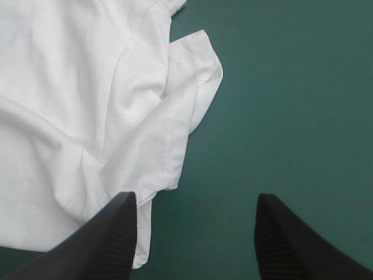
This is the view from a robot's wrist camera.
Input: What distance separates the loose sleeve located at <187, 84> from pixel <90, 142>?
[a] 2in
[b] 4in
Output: [b] 4in
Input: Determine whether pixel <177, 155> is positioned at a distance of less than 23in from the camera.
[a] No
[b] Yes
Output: [b] Yes
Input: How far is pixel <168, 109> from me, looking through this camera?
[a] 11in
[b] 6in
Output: [a] 11in
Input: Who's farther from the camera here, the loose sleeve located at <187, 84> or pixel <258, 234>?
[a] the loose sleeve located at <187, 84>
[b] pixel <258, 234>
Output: [a] the loose sleeve located at <187, 84>
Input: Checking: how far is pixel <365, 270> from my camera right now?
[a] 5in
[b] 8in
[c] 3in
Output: [c] 3in
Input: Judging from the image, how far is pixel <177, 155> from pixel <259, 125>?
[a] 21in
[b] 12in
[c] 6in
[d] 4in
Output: [d] 4in
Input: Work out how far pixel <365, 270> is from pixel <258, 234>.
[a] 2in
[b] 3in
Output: [a] 2in
